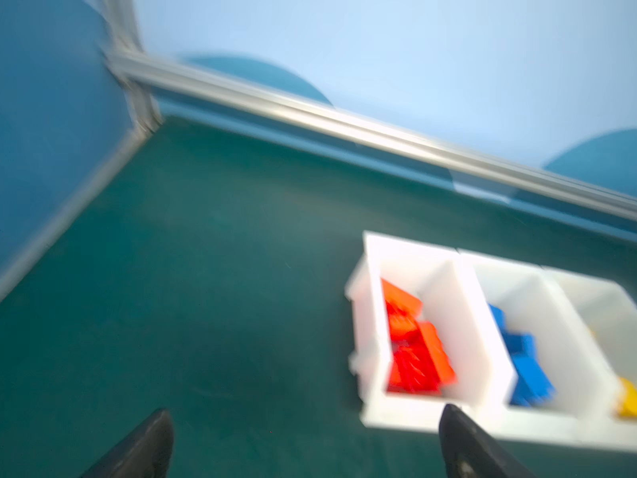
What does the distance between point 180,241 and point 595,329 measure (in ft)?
1.85

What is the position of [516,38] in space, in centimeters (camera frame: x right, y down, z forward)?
(29.1, -27.5, 43.0)

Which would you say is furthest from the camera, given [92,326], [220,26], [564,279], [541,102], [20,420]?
[541,102]

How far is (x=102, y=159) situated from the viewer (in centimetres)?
43.5

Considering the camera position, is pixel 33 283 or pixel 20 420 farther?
pixel 33 283

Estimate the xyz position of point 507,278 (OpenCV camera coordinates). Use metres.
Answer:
(0.236, 0.047, 0.346)

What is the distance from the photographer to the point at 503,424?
25.3 cm

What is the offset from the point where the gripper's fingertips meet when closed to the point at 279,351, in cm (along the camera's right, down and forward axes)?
(-3.7, 5.8, 19.0)

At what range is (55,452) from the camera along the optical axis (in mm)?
188

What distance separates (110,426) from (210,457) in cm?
8.7

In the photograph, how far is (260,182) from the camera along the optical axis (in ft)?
1.46

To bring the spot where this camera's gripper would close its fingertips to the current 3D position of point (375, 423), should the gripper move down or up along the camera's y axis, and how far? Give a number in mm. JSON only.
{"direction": "down", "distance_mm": 112}

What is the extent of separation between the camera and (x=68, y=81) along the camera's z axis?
0.36m

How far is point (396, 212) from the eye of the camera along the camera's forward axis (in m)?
0.48

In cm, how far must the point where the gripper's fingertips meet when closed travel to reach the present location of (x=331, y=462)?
19.3

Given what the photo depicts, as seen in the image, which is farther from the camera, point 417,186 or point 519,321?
point 417,186

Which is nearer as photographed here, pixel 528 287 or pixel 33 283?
pixel 33 283

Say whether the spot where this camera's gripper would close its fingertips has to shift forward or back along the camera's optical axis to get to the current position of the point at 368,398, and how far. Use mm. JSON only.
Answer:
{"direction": "forward", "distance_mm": 144}

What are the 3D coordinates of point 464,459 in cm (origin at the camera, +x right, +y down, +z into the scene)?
(4.1, 5.8, 7.4)

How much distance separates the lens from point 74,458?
18.8cm

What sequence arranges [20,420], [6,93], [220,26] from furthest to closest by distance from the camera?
[220,26] > [6,93] > [20,420]

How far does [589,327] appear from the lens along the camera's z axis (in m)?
0.38

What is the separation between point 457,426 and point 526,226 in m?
0.61

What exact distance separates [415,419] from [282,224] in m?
0.27

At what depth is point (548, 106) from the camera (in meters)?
0.49

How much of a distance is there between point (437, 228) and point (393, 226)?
0.280ft

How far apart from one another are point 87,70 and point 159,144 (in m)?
0.12
